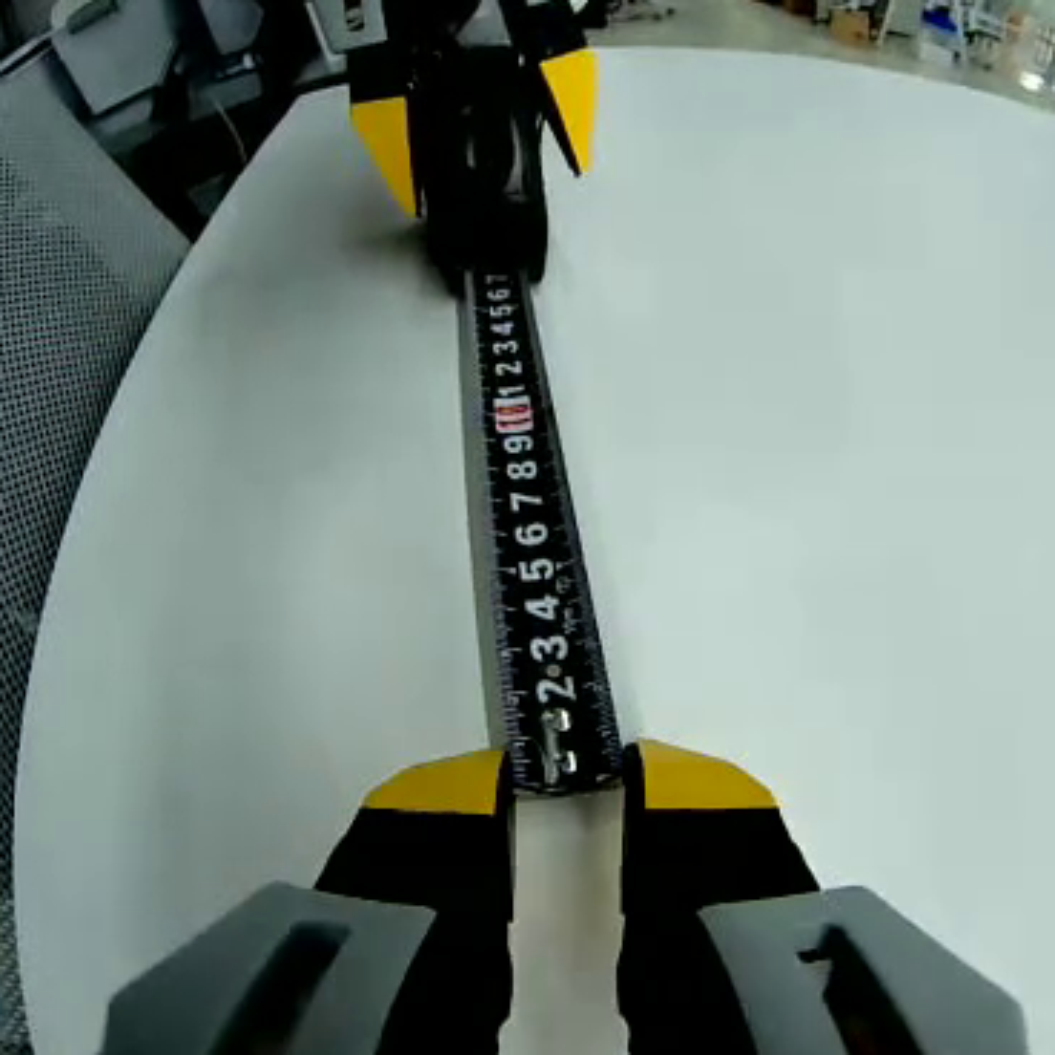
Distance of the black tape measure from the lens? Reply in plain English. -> Its depth is about 5.0 inches.
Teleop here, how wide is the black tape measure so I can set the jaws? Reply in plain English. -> I'd say 0.9 inches.
